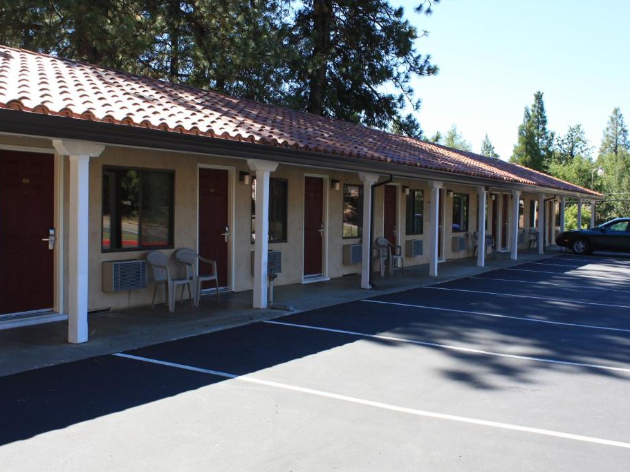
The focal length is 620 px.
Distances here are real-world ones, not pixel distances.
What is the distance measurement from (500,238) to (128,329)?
18.1m

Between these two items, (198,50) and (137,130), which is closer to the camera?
(137,130)

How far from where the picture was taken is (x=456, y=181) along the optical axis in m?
15.4

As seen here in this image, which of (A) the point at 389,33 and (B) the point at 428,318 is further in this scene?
(A) the point at 389,33

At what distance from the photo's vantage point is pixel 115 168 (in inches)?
366

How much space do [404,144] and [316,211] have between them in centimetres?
431

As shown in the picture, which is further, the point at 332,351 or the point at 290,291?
the point at 290,291

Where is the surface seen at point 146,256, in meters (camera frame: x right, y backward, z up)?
(-2.66, -9.75, -0.33)

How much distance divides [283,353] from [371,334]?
161 centimetres

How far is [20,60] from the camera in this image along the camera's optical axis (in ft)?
28.8

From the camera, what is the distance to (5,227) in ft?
26.3

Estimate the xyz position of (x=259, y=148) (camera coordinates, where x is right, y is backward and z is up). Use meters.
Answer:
(-0.82, -9.16, 1.29)

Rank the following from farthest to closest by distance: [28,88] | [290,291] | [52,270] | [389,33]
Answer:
[389,33] → [290,291] → [52,270] → [28,88]

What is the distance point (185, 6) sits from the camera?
1982 cm

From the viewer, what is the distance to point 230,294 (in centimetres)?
1133

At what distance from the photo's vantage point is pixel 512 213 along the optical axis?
22.6 meters

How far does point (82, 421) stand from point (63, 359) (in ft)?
6.52

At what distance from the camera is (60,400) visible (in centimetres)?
526

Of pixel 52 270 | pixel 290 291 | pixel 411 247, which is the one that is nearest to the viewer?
pixel 52 270

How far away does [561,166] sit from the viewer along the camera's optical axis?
57.0m

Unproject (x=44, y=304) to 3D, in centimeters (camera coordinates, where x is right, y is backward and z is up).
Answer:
(-374, -855, -95)

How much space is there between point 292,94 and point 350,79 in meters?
2.72

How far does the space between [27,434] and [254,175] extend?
775cm
